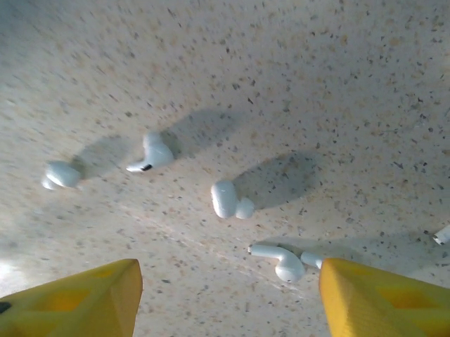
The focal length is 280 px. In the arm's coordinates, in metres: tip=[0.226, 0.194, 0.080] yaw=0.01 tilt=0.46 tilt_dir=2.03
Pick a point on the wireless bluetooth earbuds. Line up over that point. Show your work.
Wireless bluetooth earbuds: pixel (228, 200)
Spot straight below the gripper: (255, 224)
Gap right in the picture ≈ -0.014 m
Gap up in the picture ≈ 0.016 m
Picture right, in the arm's axes = (cos(yaw), sin(yaw)) = (cos(0.01), sin(0.01)) = (1.000, 0.010)
Picture up, in the arm's axes = (-sin(yaw), cos(yaw)) = (-0.010, 1.000)
Move = gap right × picture right + gap up × picture up = -0.014 × (1.000, 0.010) + 0.016 × (-0.010, 1.000) = (-0.014, 0.016) m
New position = tip + move = (0.226, 0.194) + (-0.014, 0.016) = (0.212, 0.210) m
Distance to move = √((-0.014)² + 0.016²) = 0.021 m
Lined up before the move (within 0.02 m)? 0.021 ≥ 0.02, so no
